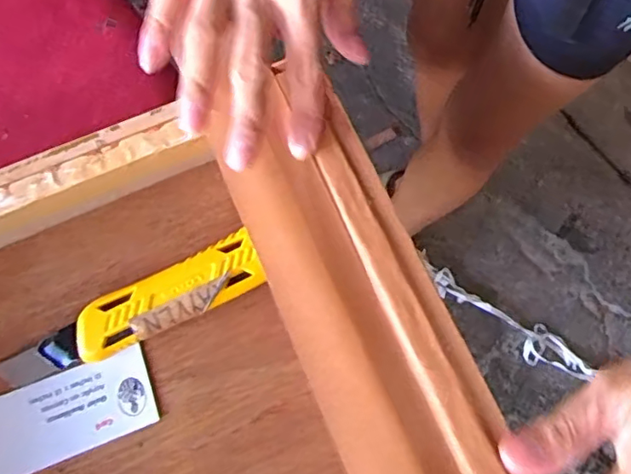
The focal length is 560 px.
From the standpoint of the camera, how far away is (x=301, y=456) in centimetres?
31.1

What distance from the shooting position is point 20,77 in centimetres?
38.3

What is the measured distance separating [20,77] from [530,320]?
945mm

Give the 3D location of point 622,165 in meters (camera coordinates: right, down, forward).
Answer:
(0.657, -0.151, 1.143)

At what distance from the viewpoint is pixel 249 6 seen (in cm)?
27.4

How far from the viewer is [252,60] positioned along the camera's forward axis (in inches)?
10.91

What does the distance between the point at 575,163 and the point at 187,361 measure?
3.380 feet

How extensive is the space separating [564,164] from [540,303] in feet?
0.975

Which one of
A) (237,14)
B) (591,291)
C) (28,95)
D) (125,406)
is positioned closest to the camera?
(237,14)

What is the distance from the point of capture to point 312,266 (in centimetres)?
29.7

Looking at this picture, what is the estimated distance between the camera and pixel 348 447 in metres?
0.276

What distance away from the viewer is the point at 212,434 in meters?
0.316

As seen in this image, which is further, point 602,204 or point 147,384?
point 602,204

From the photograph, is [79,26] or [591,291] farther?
[591,291]

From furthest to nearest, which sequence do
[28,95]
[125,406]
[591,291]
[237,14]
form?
1. [591,291]
2. [28,95]
3. [125,406]
4. [237,14]

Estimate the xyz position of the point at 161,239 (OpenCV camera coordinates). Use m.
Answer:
(-0.092, 0.001, 0.346)

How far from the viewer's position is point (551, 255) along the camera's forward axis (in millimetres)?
1095

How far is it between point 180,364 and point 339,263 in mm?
107

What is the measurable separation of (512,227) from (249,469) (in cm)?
90.5

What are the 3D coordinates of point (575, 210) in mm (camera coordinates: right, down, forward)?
(534, -54, 1110)

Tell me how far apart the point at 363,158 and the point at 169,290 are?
0.129 meters

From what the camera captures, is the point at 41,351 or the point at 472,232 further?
the point at 472,232

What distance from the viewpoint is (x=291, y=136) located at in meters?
0.305
